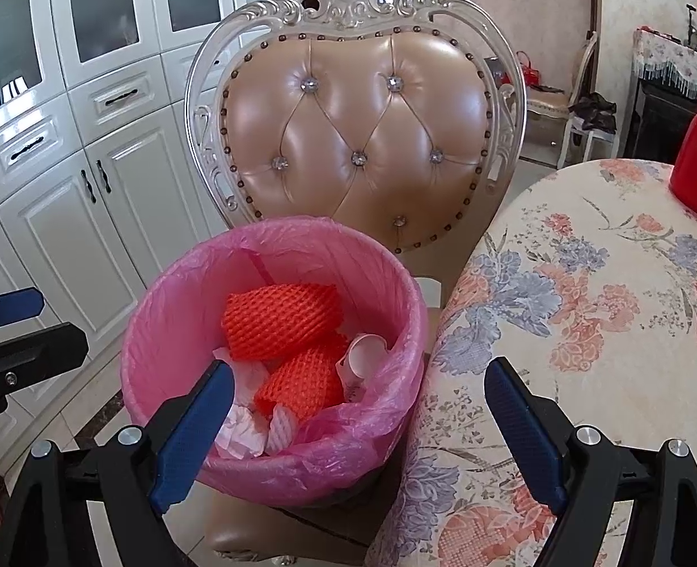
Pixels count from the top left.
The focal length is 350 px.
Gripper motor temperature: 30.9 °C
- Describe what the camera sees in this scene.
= A bin with a pink plastic liner sits on an ornate chair with a shiny tufted back, next to a table covered with a floral cloth. Inside the bin are red netted foam pieces and some white crumpled waste. White cabinets with dark handles stand on the left, and black and blue gripper fingers reach in from the bottom and left edges.
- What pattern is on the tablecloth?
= It has a floral print on a cream background.
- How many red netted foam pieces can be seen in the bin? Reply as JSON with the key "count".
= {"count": 2}
- Does the pink bag @ column 176, row 306 lie beyond 50 centimetres of the camera? Yes or no?
= no
- Which one is farther, camera-wise: point column 572, row 13 or the table @ column 641, row 323?
= point column 572, row 13
- What's the depth to point column 505, row 515, in centimeters? Leave out the unit.
= 16
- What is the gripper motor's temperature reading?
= 30.9 °C
